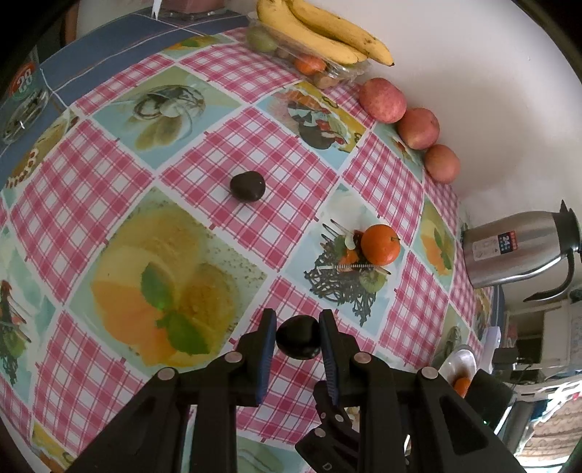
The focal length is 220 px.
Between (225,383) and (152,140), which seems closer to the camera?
(225,383)

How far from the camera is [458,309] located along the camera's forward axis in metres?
0.293

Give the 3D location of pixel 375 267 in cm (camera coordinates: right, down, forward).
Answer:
(8.4, 1.1, 22.1)

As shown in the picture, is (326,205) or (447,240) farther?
(447,240)

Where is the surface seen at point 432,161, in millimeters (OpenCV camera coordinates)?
(239, -165, 310)

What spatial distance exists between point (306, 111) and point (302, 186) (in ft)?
0.355

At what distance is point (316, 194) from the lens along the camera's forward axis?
0.674ft

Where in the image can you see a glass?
[22,102]

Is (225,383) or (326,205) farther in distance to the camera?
(326,205)

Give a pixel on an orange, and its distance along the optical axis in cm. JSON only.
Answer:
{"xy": [379, 243], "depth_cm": 19.2}

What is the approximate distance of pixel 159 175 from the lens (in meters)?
0.143

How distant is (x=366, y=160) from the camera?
0.815ft

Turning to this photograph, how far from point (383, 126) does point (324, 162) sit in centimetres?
18.3

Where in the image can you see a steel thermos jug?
(516, 247)

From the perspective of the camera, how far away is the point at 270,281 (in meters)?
0.169

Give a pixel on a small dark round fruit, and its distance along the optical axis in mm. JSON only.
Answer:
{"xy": [298, 341], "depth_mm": 109}

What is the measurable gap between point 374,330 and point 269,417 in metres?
0.128

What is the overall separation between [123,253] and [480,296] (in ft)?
1.923

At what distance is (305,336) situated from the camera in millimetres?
110

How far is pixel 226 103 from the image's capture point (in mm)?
181

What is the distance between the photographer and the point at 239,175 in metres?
0.157
